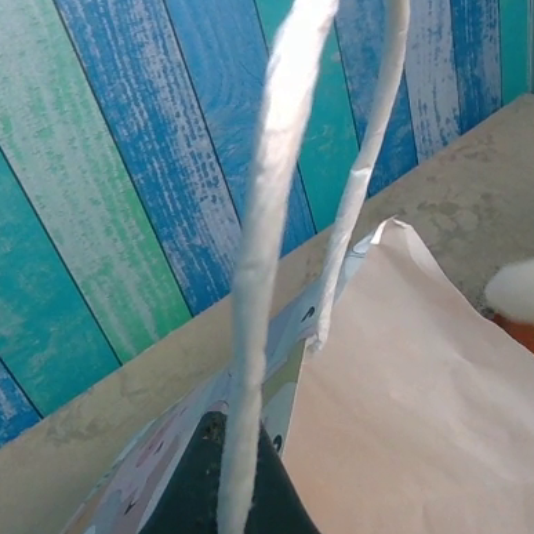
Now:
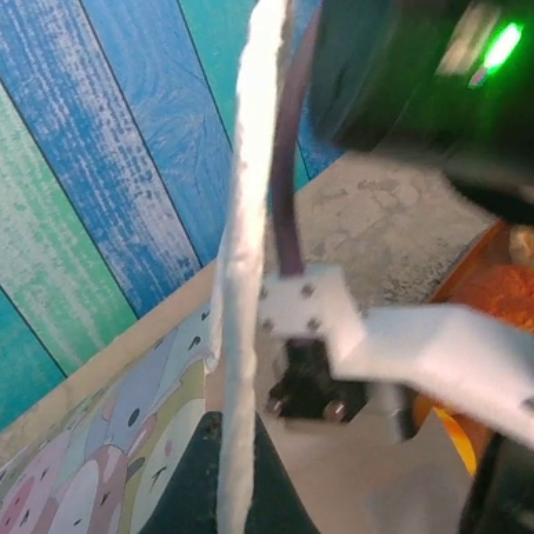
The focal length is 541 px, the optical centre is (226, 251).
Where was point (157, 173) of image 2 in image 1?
[224, 179]
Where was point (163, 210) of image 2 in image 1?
[226, 215]
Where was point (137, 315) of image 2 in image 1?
[192, 313]
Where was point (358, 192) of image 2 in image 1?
[417, 213]
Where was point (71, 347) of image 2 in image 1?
[127, 337]
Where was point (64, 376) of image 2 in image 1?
[119, 363]
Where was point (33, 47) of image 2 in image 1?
[122, 55]
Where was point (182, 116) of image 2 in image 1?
[252, 127]
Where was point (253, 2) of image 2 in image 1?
hidden
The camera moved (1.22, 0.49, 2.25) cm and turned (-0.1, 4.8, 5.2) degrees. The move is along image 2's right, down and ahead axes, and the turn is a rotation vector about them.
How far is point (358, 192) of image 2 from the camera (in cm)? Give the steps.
In image 1: (417, 213)
Lens distortion: small
With the camera's turn undone = (417, 213) rotated by (0.1, -4.8, -5.2) degrees = (363, 198)
Disparity in y = 198 - 192 = 6 px, too small to triangulate
Estimated depth: about 62.0 cm
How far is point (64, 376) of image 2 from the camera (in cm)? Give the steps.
In image 1: (119, 363)
Lens distortion: small
With the camera's turn undone = (119, 363) rotated by (0.1, -4.8, -5.2) degrees = (82, 376)
Disparity in x = 82 - 64 = 18 px
Pixels from centre = 82 - 226 = -144 px
Depth = (focal length * move right - pixels from centre * move ahead) / disparity = (541 * 1.22 - (-144) * 2.25) / 18 = (660.02 - (-324)) / 18 = 984.02 / 18 = 54.7 cm
